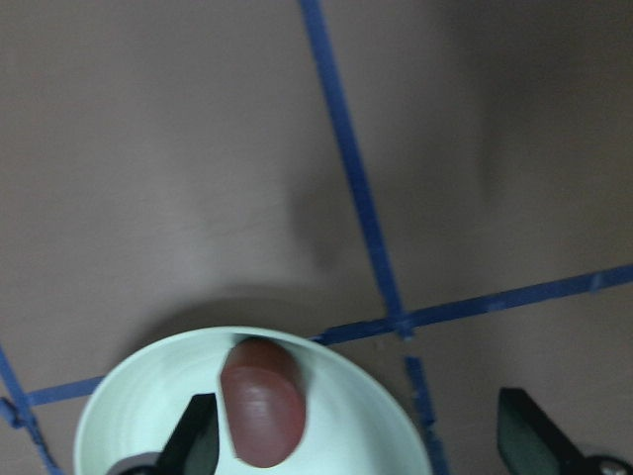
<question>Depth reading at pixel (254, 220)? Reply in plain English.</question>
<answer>The estimated depth of pixel (254, 220) from the camera is 22.9 centimetres.</answer>
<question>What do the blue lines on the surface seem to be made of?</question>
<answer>Adhesive tape</answer>
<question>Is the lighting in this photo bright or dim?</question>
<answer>The lighting is rather dim, with soft shadows on the surface.</answer>
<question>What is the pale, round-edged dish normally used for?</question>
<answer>It is normally used for holding or serving food.</answer>
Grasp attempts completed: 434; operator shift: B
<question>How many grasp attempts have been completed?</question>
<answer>434 grasp attempts have been completed.</answer>
